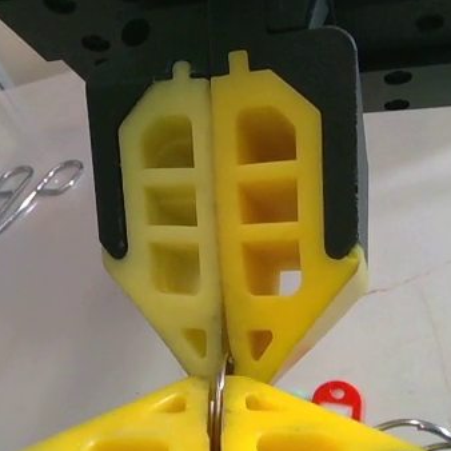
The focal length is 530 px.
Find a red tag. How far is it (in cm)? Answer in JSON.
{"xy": [338, 398], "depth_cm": 23.6}
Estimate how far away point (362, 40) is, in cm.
12.0
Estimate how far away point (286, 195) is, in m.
0.096
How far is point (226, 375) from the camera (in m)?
0.090
